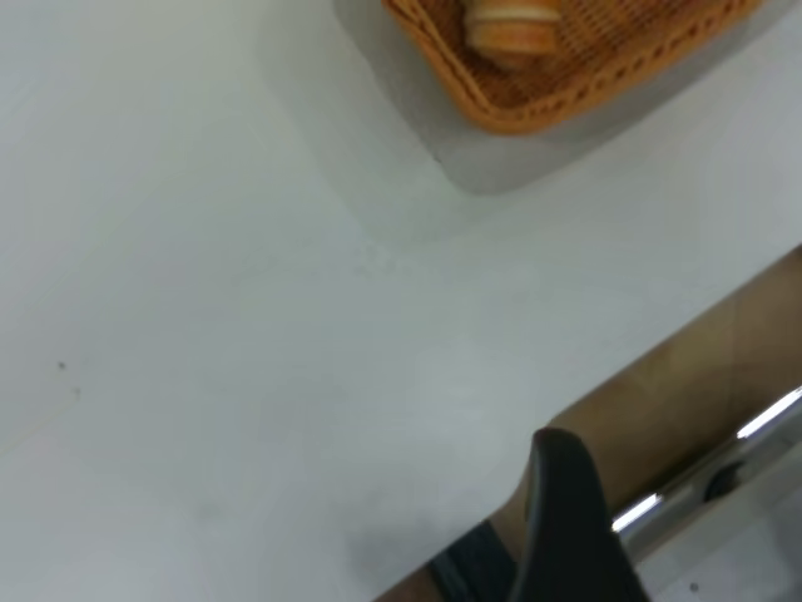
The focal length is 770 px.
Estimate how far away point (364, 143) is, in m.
0.508
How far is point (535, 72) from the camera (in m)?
0.509
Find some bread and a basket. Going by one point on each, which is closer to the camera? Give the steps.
Bread: pixel (513, 28), depth ≈ 46.3 cm
Basket: pixel (589, 94), depth ≈ 41.0 cm
Depths: 41.0 < 46.3
Closer to the camera: basket
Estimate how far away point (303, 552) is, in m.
0.451
